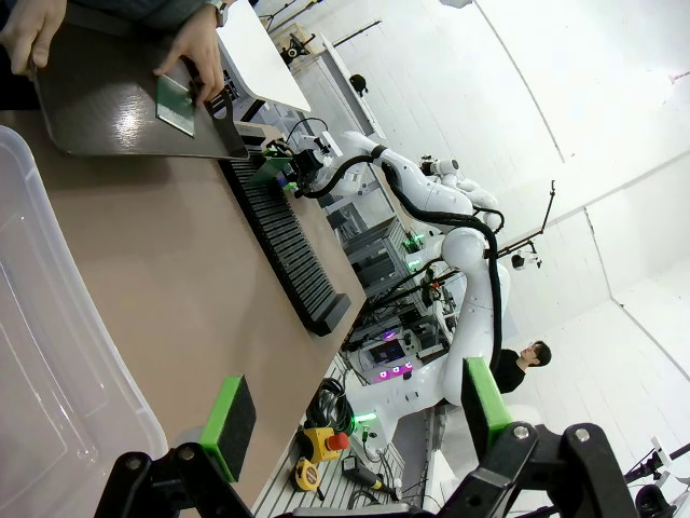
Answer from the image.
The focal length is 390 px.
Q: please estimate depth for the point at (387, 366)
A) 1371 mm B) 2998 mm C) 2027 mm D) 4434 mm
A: B)
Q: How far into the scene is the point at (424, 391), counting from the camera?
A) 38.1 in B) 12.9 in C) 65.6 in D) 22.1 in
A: A)
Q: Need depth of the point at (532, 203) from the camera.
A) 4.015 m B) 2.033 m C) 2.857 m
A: A)
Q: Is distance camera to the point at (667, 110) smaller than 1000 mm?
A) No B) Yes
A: A)
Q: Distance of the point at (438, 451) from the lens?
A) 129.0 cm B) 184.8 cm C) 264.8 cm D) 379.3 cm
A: A)
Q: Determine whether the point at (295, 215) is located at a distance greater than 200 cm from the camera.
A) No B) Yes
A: A)
